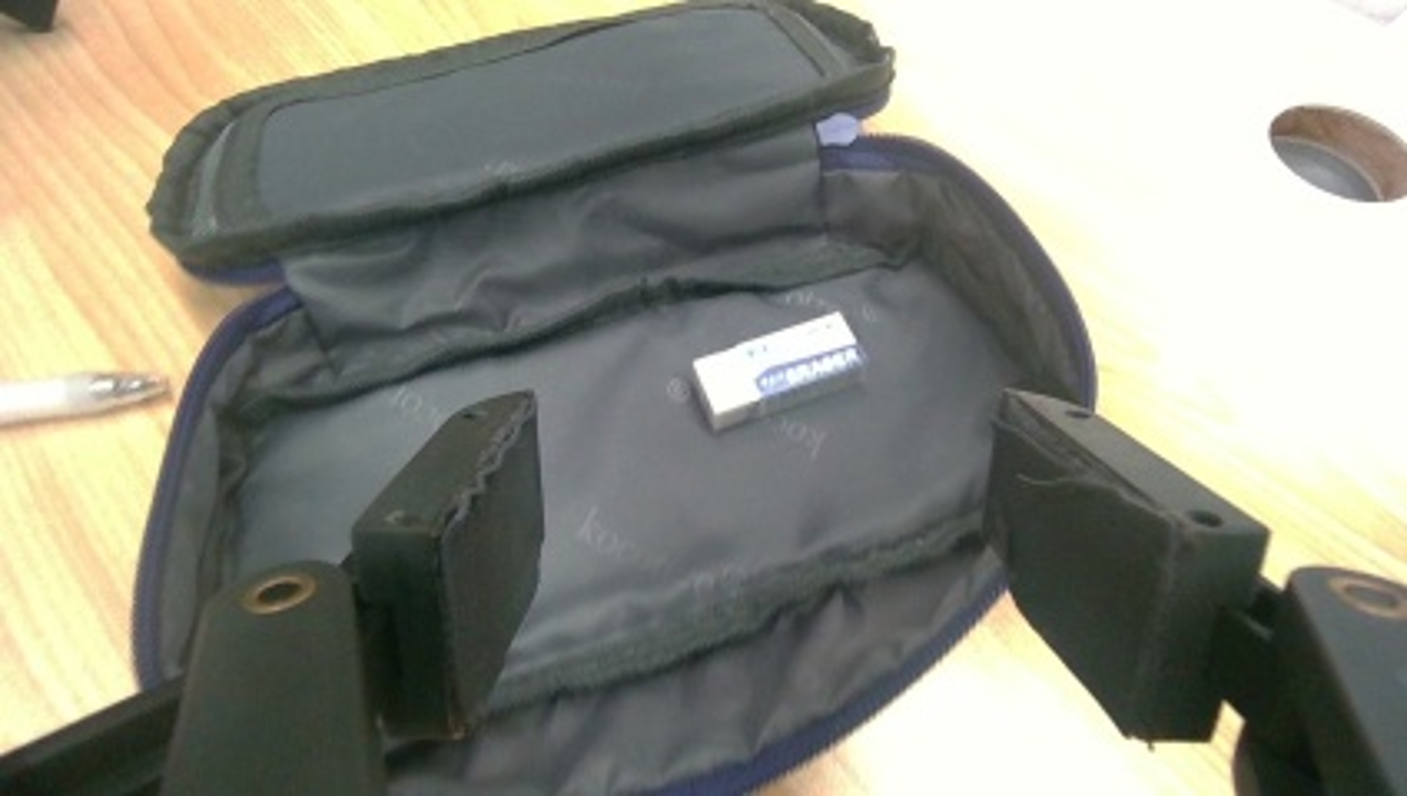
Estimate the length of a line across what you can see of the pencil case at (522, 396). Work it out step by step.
Physical span: about 19.8 cm
Endpoints: (184, 396), (1093, 396)
Span in pixels = 1093 - 184 = 909 px
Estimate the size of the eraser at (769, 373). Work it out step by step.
Physical span: about 4.4 cm
Endpoints: (700, 398), (856, 342)
Span in pixels = sqrt((856 - 700)^2 + (398 - 342)^2) = 166 px
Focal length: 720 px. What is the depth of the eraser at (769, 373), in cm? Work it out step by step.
Distance from the camera = focal length * physical span / span in pixels = 720 * 4.4 / 166 = 19.1 cm
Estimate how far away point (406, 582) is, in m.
0.068
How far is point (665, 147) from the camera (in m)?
0.203
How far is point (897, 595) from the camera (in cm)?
16.0
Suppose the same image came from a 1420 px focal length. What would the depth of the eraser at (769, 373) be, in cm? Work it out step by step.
Distance from the camera = focal length * physical span / span in pixels = 1420 * 4.4 / 166 = 37.6 cm
